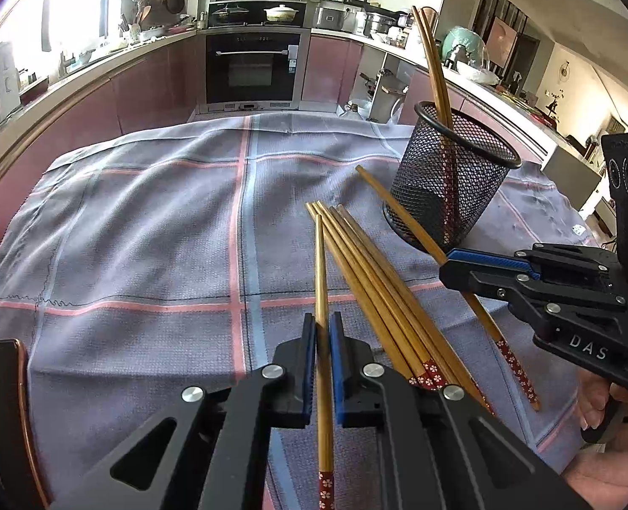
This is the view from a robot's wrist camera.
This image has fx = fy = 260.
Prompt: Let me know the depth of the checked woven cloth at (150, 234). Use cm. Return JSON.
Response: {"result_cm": 16.3}

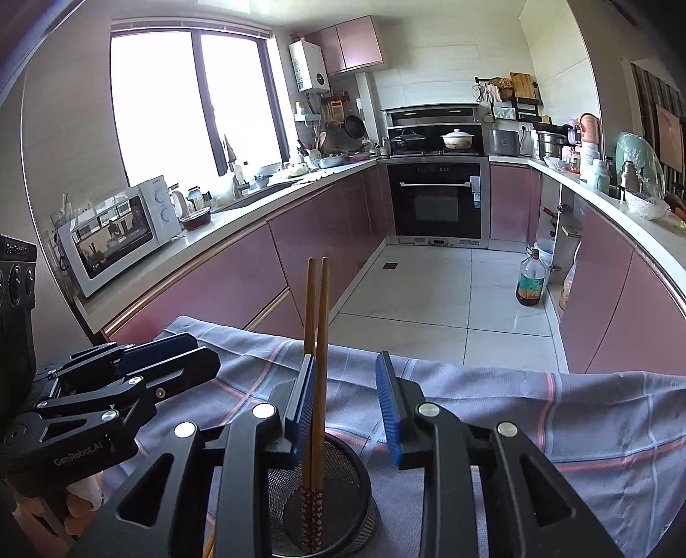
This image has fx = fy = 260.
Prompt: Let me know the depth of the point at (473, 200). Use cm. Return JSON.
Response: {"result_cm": 180.6}

